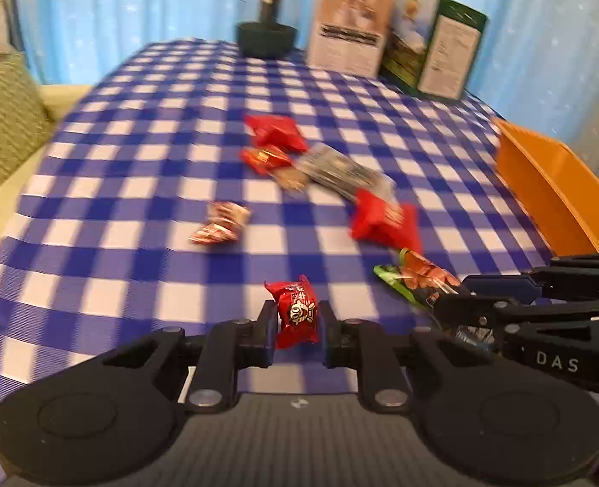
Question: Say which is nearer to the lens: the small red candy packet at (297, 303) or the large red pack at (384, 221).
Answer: the small red candy packet

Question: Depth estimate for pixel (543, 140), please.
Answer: 37.6 centimeters

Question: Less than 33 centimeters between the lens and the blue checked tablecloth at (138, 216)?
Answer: yes

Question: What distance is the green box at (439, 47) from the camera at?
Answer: 43.4 centimeters

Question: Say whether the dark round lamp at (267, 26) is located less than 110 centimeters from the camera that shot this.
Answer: yes

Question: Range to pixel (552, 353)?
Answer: 8.8 centimeters

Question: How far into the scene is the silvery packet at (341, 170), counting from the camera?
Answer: 27.4 centimeters

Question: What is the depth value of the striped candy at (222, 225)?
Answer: 21.9 centimeters

